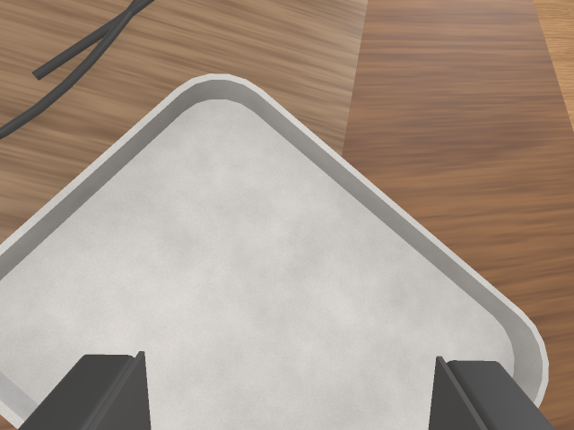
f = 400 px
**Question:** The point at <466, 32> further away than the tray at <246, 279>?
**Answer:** yep

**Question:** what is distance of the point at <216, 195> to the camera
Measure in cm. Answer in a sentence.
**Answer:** Measured from the camera, the point at <216, 195> is 25.2 cm away.

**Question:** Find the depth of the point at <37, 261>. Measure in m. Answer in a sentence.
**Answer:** The point at <37, 261> sits 0.223 m from the camera.

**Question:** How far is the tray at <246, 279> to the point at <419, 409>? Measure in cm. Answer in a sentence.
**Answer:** The vector from the tray at <246, 279> to the point at <419, 409> has a length of 13.2 cm.

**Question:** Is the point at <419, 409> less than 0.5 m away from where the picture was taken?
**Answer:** yep

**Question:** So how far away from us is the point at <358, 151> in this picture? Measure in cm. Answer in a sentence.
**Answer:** The point at <358, 151> lies at roughly 28.2 cm from the camera.

